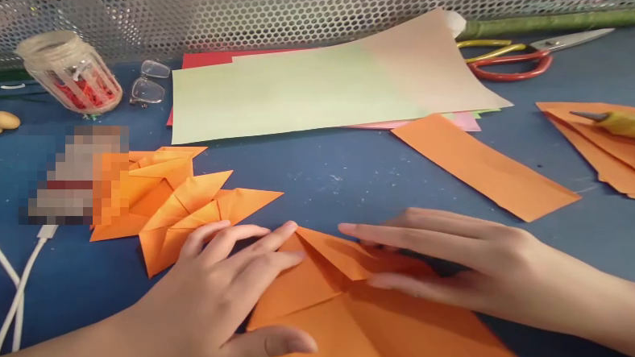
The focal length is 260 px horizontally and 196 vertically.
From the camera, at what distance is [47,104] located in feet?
0.87

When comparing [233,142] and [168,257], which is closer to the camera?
[168,257]

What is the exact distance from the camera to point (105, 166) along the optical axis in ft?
0.65

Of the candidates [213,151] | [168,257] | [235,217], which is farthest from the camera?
[213,151]

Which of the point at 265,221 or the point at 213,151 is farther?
the point at 213,151

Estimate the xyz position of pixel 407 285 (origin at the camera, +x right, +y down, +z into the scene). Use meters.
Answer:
(0.051, 0.091, 0.206)

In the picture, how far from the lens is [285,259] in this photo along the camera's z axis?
0.19 m

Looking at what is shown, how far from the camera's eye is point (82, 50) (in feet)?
0.66

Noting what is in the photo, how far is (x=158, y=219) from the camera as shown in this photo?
0.632ft

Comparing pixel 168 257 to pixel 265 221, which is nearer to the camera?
pixel 168 257

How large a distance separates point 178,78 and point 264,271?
36.4 centimetres

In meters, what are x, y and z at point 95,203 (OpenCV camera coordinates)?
(-0.211, 0.036, 0.200)

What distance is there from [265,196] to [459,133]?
0.754ft

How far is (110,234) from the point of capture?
19.3 centimetres

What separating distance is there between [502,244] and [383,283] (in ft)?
0.24

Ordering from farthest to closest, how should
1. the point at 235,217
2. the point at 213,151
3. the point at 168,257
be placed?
the point at 213,151
the point at 235,217
the point at 168,257

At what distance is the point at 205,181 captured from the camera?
228mm

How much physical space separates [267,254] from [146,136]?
0.755 feet

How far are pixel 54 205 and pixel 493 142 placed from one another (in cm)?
46.6

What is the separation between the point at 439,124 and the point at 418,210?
0.17 meters

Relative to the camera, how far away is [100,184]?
0.20m

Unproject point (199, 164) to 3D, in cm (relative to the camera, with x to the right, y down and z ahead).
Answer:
(-12.4, -1.8, 25.8)

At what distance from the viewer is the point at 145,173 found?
218mm
